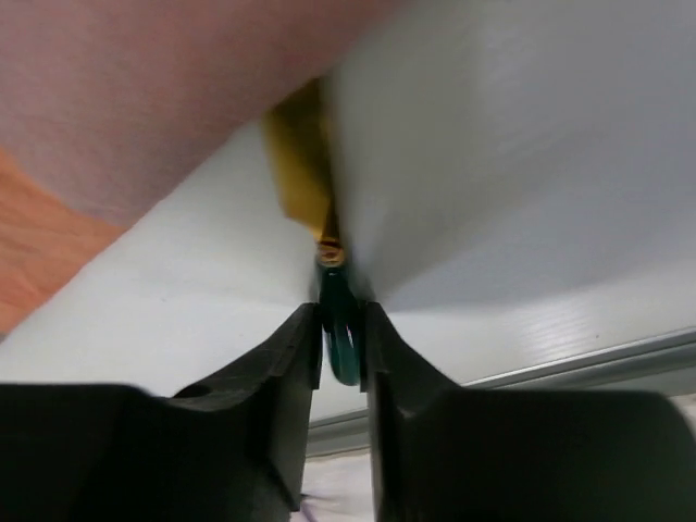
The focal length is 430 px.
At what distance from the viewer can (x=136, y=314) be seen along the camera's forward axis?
170 mm

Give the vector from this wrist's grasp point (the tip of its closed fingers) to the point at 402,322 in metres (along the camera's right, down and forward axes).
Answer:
(0.022, 0.005, 0.007)

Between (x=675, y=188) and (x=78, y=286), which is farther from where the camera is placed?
(x=78, y=286)

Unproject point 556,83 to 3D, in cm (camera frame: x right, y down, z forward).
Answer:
(3.9, -3.4, 8.3)

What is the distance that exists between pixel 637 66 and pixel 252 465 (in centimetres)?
9.9

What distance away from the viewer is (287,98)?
3.50 inches

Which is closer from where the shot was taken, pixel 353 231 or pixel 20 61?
pixel 20 61

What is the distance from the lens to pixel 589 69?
8.0 centimetres

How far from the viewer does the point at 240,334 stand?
17.5 cm

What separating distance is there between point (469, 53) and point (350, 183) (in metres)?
0.041

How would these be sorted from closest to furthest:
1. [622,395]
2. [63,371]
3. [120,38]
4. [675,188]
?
[622,395] < [120,38] < [675,188] < [63,371]

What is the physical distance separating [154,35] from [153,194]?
44 millimetres

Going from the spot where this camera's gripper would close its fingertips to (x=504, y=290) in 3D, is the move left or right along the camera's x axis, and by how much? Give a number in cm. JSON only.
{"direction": "right", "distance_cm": 5.3}

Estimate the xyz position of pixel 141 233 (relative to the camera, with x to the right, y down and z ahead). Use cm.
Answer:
(-6.6, -0.7, 12.9)

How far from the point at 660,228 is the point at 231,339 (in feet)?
0.509

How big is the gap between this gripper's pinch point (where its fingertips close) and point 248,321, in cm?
4.1

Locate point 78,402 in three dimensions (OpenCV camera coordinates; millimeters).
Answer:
(-22, 11, 33)

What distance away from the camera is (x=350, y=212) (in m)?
0.115

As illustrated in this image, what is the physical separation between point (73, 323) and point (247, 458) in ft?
0.510

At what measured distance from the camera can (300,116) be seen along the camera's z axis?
0.304ft

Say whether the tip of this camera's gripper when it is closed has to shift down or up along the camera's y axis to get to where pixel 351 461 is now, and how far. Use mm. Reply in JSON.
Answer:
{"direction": "down", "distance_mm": 122}

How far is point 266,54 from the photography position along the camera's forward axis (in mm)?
80

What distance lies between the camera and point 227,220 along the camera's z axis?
0.399ft

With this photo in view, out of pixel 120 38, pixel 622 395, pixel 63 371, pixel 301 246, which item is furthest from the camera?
pixel 63 371

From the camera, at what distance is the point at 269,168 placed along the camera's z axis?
105 mm

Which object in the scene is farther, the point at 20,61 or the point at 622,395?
the point at 20,61

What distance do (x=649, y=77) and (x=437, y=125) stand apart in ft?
0.133
